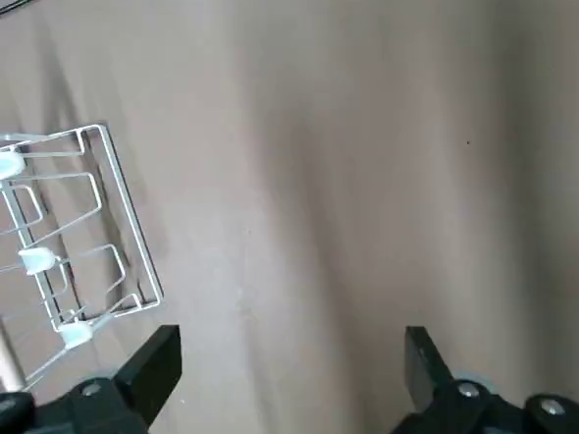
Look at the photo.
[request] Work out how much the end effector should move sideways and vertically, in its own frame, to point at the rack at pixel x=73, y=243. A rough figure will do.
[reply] 29 centimetres left, 3 centimetres down
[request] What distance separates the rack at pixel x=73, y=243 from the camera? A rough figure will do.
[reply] 46 centimetres
